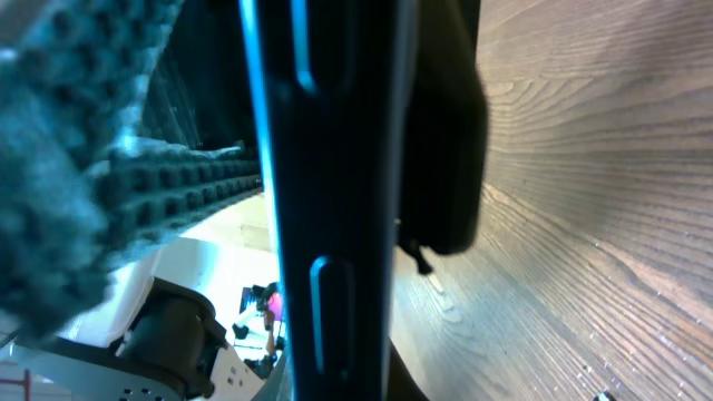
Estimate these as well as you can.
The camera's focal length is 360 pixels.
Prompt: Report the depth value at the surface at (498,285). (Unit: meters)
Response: 0.362 meters

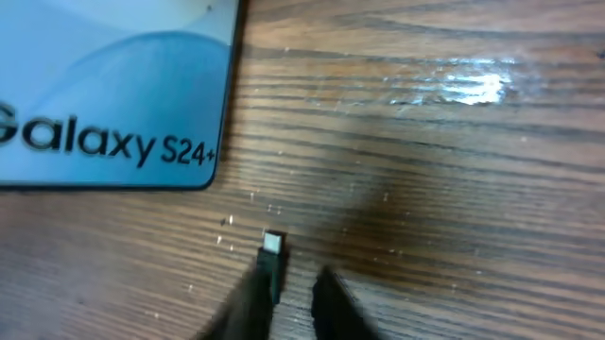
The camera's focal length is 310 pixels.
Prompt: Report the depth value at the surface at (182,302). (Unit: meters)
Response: 0.138 meters

